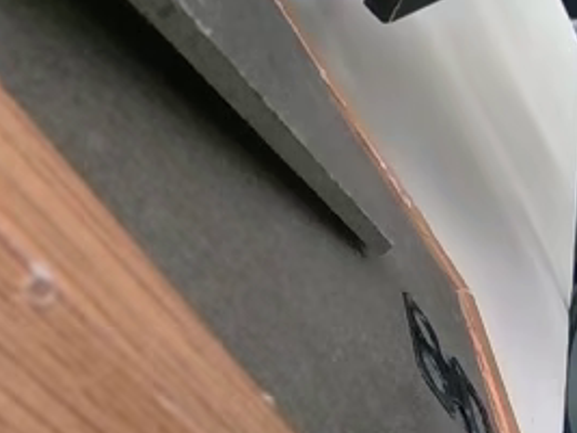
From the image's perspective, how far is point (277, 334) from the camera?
0.227 ft

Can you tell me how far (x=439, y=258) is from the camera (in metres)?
0.145

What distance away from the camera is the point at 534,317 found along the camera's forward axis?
28.1 centimetres

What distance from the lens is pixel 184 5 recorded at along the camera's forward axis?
0.072 m

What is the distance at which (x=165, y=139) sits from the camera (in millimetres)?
68

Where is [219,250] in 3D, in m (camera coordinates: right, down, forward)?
(-0.005, 0.003, 0.067)

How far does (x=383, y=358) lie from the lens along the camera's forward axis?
91 millimetres

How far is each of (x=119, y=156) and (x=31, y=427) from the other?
0.021 m

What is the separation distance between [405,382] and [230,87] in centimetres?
3.9

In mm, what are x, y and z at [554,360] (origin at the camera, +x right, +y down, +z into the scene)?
(88, 48, 278)

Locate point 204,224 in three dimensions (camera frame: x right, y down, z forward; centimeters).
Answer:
(-0.7, 0.1, 6.7)

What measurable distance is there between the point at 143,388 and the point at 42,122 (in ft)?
0.058

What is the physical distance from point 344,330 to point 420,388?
0.020 metres

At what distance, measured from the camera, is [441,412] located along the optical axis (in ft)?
0.337

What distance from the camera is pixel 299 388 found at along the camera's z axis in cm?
6.7

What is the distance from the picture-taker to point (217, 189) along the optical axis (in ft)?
0.238
